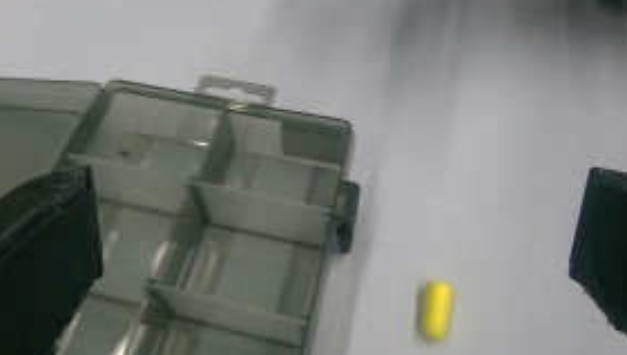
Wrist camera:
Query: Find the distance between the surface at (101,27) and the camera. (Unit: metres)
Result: Approximately 0.326 metres
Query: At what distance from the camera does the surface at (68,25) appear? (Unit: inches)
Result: Approximately 12.9 inches
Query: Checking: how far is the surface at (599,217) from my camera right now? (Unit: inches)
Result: Approximately 3.2 inches
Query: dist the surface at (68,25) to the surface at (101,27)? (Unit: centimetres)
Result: Approximately 2.5 centimetres
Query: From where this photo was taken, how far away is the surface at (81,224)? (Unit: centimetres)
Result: Approximately 7.6 centimetres
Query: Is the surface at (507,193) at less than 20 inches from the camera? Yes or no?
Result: Yes
